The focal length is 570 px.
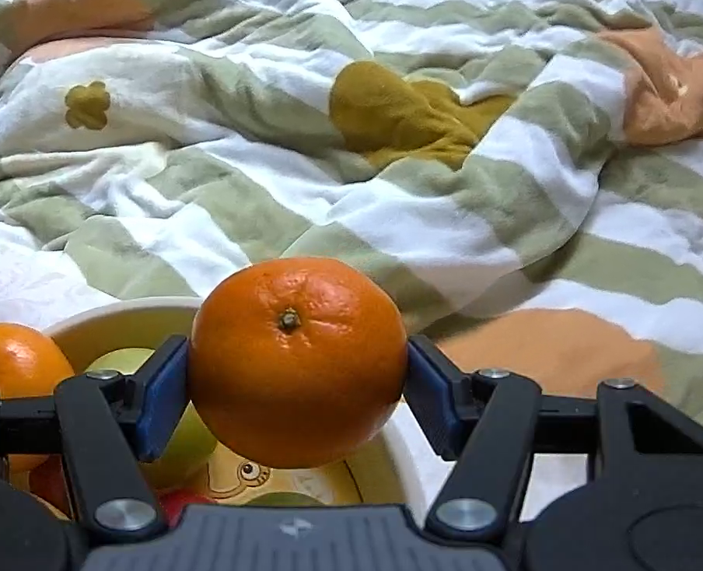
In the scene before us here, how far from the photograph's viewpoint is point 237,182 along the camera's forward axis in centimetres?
56.0

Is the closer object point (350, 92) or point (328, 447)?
point (328, 447)

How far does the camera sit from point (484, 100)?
1.992ft

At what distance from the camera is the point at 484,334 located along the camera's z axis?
430 mm

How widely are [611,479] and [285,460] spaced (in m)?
0.076

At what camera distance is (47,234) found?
0.546 m

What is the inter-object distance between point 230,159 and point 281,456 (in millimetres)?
502

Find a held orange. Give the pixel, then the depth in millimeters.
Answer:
[298,362], 115 millimeters

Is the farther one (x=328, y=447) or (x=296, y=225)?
(x=296, y=225)

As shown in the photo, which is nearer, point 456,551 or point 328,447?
point 456,551

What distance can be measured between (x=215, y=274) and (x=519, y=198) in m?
0.260

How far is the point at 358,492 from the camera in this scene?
20.8cm

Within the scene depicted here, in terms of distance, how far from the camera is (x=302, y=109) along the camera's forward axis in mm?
573

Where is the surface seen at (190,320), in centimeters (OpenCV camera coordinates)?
(-6.5, 1.5, 22.9)

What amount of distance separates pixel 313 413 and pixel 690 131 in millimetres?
616

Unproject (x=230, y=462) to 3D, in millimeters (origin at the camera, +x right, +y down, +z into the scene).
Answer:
(-46, 71, 219)

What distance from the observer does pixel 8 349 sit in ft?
0.580

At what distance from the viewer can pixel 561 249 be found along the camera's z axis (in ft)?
1.642

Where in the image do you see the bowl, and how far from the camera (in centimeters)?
(131, 315), 22.7 centimeters
